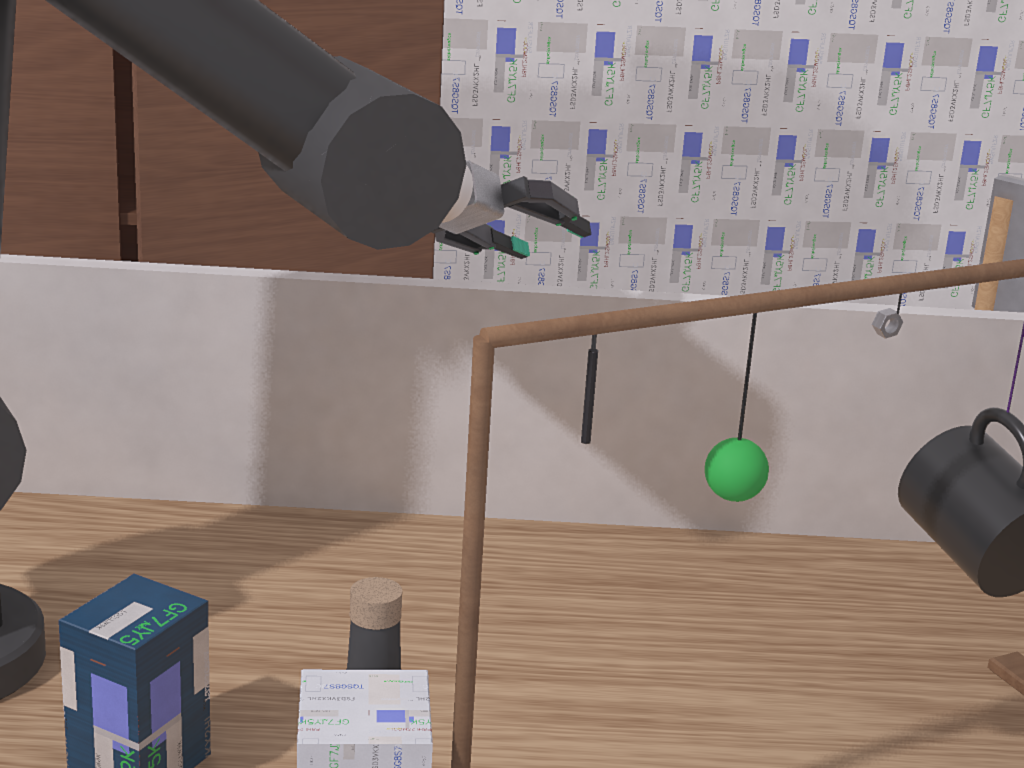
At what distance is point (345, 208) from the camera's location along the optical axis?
112.2 cm

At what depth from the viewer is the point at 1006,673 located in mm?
1328

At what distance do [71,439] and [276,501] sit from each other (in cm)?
19.4

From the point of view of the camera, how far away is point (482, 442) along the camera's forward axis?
3.043 ft

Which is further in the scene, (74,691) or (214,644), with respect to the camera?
(214,644)

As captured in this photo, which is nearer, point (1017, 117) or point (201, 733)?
point (201, 733)

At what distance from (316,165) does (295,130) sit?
0.105ft

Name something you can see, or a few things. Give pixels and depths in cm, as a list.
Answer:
- mug (972,501): 111.9 cm
- ball (736,469): 101.0 cm

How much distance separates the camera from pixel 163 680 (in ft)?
3.638

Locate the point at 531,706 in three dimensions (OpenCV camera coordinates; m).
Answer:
(0.015, 0.246, 1.263)

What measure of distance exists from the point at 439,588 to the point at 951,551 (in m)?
0.463

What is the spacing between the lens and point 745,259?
142.14 inches

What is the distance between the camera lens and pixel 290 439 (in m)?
1.510

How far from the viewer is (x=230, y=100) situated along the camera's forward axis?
111.1cm

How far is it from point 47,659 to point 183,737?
0.632ft

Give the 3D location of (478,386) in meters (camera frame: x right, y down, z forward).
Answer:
(-0.018, 0.001, 0.914)

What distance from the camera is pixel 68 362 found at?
148.2cm
